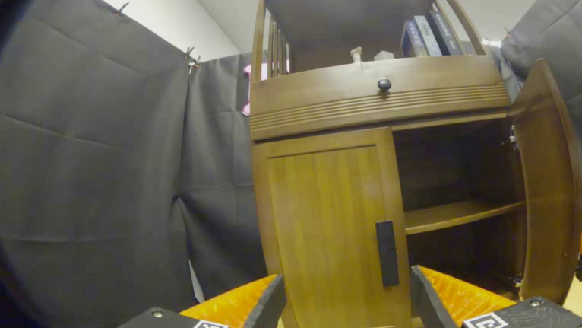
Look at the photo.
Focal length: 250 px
(1) Any idea how far the brown wooden shoe cabinet seen at (379,95) is from the dark upright handle seen at (386,254)? I need it in millimeters.
Solution: about 339 mm
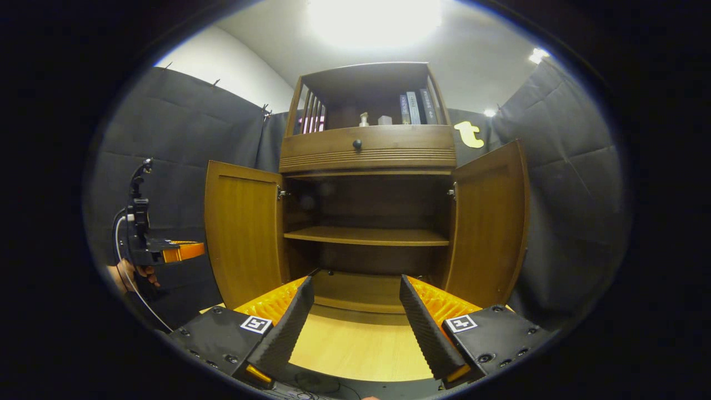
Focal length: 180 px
(2) Any idea how far the small bottle seen at (364,119) is from the wooden shoe cabinet seen at (366,147)? I need it in millimeters.
Solution: about 371 mm
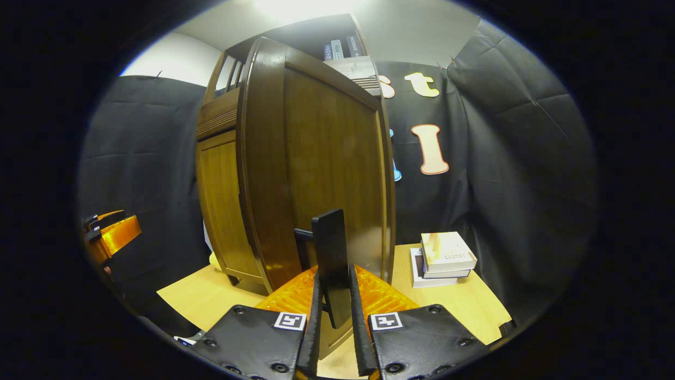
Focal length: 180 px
(3) Any idea how far the spot at pixel (466,110) is from the spot at pixel (454,176)? I need it in millimeters.
Solution: about 473 mm
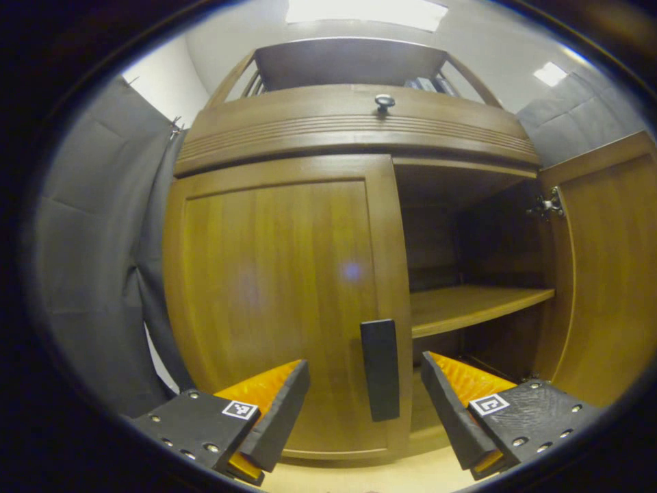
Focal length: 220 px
(4) Any idea how far the black bar handle seen at (380,370) is from the knob seen at (384,103)? I need it in millimeters.
Solution: about 341 mm
